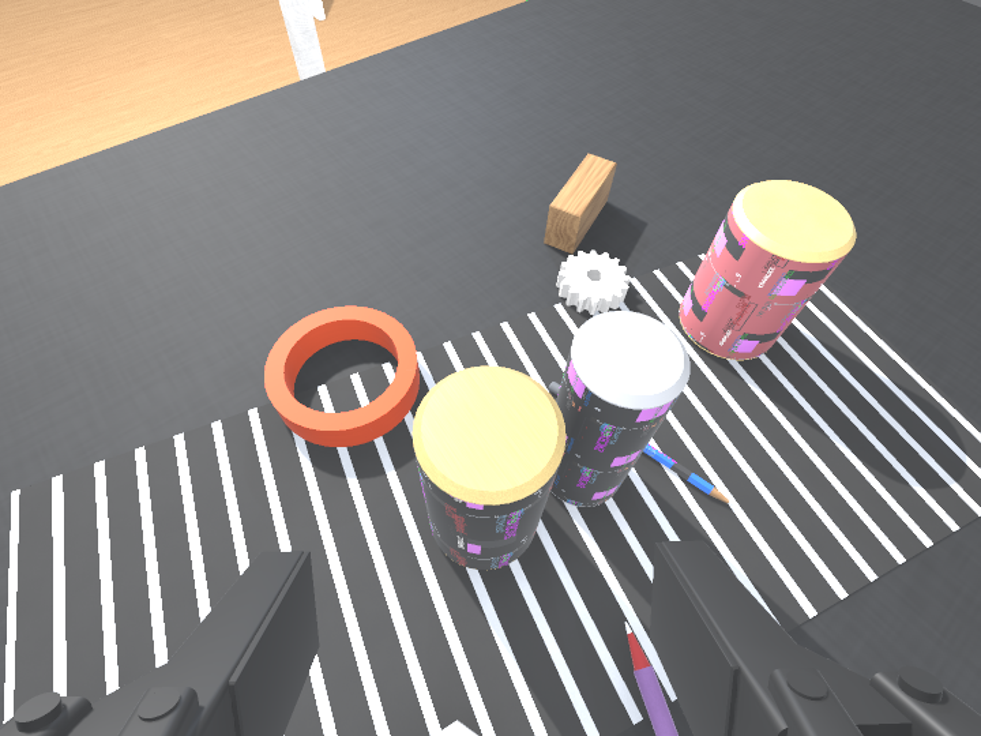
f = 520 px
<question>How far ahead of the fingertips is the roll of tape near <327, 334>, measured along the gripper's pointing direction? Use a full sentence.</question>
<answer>The axial distance from the jaws to the roll of tape is 0.284 m.</answer>
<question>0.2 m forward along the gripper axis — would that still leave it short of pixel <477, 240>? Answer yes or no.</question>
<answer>Yes.</answer>
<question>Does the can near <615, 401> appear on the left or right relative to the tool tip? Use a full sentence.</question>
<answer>In this image, the can near <615, 401> sits on the gripper's right.</answer>
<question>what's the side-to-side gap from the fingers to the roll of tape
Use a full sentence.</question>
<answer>The left/right displacement of the roll of tape relative to the tool tip is 0.111 m left.</answer>
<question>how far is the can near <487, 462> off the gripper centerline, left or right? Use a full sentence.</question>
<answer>The TCP must translate sideways to align with the can near <487, 462>, by 0.002 m right.</answer>
